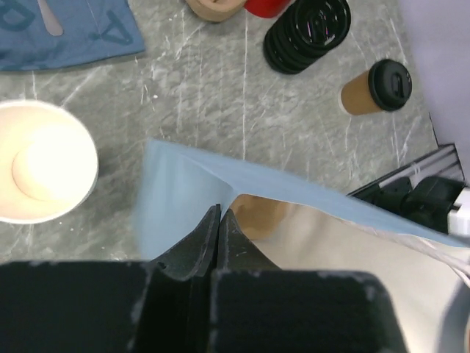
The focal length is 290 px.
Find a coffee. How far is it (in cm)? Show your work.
Pixel: (382, 88)
Endpoints: (363, 73), (390, 111)
Apparent span = sqrt((390 - 363)^2 + (111 - 73)^2) = 47 px
True span ≈ 7.8 cm
Depth = focal length * true span / apparent span = 290 * 7.8 / 47 = 48.1 cm
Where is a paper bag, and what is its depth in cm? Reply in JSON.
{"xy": [319, 228], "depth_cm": 33.7}
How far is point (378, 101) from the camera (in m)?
0.46
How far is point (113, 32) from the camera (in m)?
0.38
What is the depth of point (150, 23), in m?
0.41
